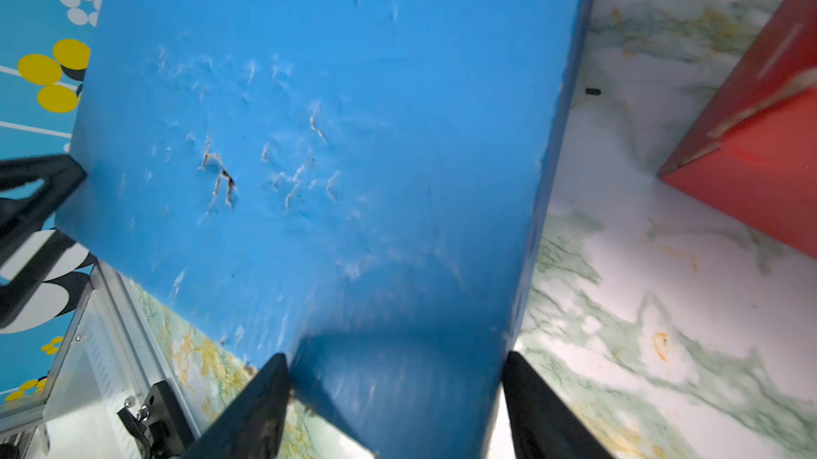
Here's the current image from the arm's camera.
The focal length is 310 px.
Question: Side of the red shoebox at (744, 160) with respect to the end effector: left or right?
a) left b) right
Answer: b

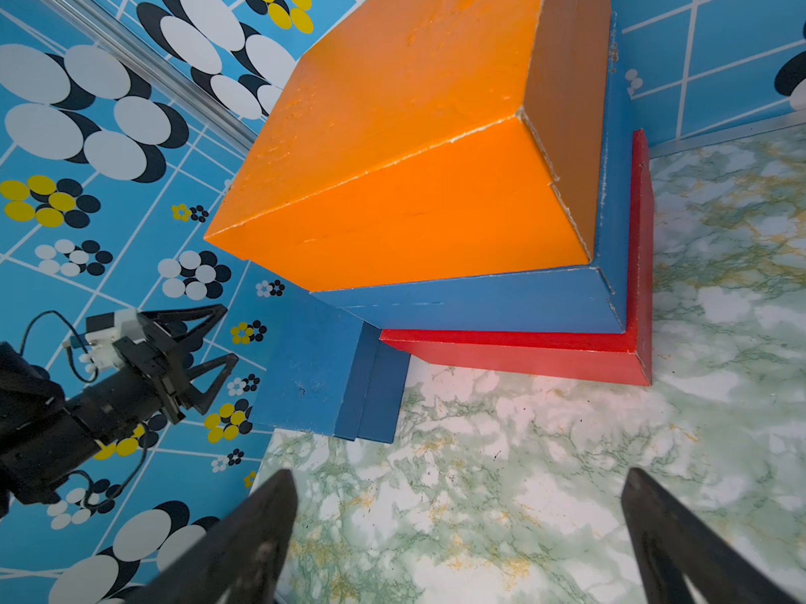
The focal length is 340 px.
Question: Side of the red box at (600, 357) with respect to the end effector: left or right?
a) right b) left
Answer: a

